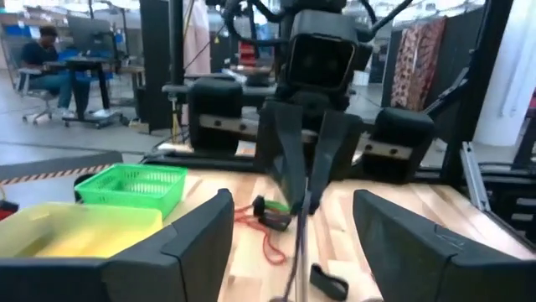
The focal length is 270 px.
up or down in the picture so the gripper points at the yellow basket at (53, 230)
down
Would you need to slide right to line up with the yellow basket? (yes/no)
No
